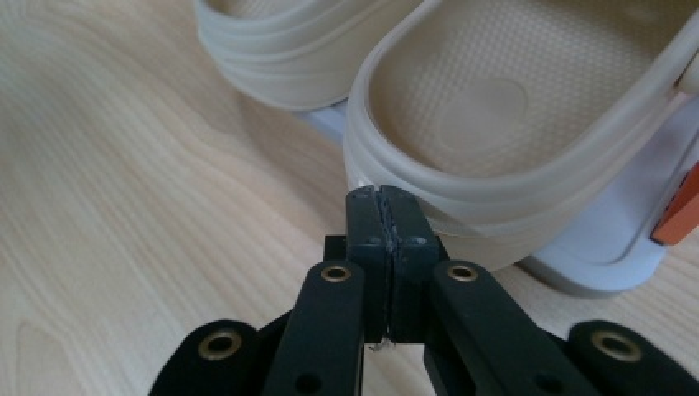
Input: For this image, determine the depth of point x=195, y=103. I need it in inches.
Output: 8.3 in.
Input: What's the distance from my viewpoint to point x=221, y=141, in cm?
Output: 19.4 cm.
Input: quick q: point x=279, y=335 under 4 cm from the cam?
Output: Nope.
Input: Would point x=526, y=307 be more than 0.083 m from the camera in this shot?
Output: Yep.
